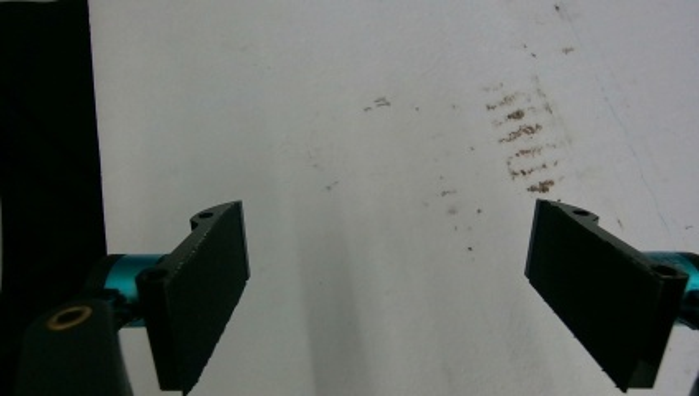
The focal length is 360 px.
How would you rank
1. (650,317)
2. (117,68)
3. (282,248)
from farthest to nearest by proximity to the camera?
(117,68)
(282,248)
(650,317)

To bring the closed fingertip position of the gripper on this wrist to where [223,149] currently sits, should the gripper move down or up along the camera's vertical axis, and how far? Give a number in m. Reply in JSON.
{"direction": "up", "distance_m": 0.034}

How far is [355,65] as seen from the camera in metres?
0.217

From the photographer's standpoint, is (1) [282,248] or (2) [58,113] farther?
(2) [58,113]

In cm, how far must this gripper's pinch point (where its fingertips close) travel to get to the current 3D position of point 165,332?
6.6

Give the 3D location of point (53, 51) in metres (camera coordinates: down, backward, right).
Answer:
(-0.130, -0.318, -0.264)

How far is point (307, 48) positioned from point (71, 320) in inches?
7.64

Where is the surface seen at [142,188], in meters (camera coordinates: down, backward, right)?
(-0.005, -0.194, -0.112)

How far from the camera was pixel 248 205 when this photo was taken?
7.62 inches

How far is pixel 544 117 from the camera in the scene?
21.2 centimetres

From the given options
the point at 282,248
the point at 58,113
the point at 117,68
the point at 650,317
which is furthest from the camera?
the point at 58,113

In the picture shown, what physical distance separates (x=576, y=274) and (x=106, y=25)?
0.272 meters

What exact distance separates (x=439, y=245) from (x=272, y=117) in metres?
0.117

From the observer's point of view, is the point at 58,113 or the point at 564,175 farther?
the point at 58,113

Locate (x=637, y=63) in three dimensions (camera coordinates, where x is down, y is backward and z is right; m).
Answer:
(-0.084, -0.224, 0.182)

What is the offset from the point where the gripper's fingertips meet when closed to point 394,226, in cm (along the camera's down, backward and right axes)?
(0.9, -8.1, 1.6)

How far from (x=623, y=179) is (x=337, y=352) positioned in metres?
0.188

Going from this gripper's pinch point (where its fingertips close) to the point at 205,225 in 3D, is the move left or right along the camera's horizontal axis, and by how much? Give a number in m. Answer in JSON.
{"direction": "left", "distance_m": 0.043}

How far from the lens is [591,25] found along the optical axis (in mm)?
230

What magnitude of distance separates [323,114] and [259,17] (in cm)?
7.8

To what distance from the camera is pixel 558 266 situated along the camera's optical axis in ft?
0.293

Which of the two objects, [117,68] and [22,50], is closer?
[117,68]

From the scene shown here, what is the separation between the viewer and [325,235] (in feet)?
0.627

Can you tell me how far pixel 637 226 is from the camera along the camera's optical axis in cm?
19.9

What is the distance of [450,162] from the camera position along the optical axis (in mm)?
203

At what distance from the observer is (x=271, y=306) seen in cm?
18.1
